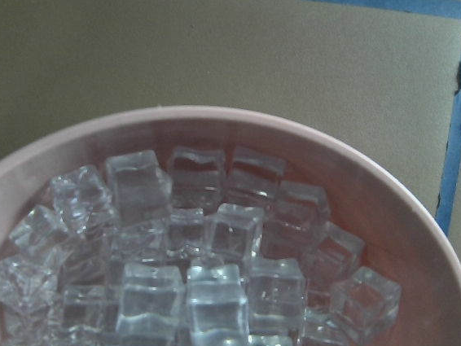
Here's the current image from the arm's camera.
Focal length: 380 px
1. Is the ice at (x=365, y=299)'s width bigger than 60mm?
No
2. How far does the camera sit from the ice at (x=365, y=299)?
165mm
3. From where this photo was taken, how far away is the bowl at (x=436, y=329)?
143mm
